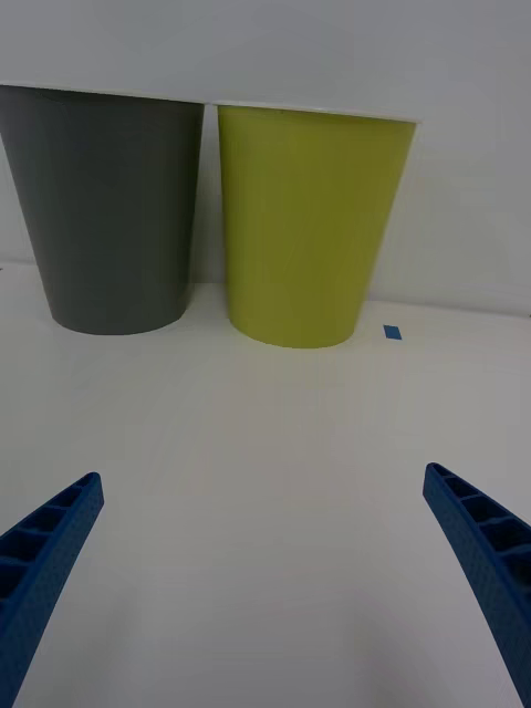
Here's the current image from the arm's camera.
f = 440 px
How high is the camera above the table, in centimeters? 22.2
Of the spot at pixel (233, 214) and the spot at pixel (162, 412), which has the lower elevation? spot at pixel (162, 412)
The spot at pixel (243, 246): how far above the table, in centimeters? 10.3
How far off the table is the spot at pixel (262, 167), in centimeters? 18.1
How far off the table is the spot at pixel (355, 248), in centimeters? 11.4
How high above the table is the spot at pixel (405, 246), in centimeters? 8.2
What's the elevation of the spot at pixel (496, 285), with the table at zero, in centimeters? 4.1
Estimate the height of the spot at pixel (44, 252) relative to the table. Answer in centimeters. 8.5
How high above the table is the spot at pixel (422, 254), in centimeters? 7.3
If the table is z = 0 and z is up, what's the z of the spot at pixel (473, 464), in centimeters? 0.0
